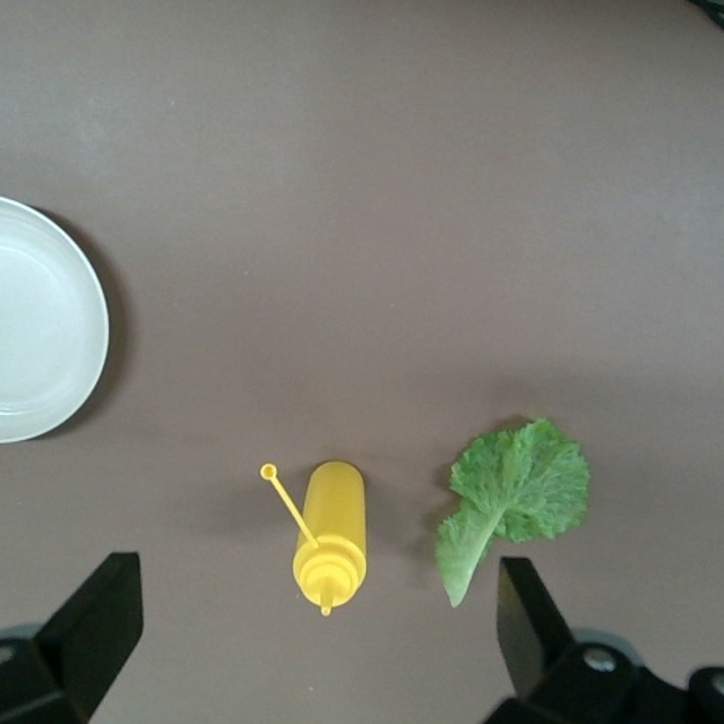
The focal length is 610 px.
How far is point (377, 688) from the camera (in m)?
0.566
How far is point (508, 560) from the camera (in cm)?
14.2
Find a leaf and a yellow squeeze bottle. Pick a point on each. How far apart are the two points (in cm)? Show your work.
Leaf: pixel (521, 480), depth: about 50.7 cm
Yellow squeeze bottle: pixel (332, 562), depth: about 38.2 cm
Offset in the image plane: about 15.3 cm
Depth offset = 50.7 - 38.2 = 12.5 cm
Distance = sqrt(offset in the image plane^2 + depth offset^2) = sqrt(15.3^2 + 12.5^2) = 19.8 cm
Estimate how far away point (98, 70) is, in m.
0.465
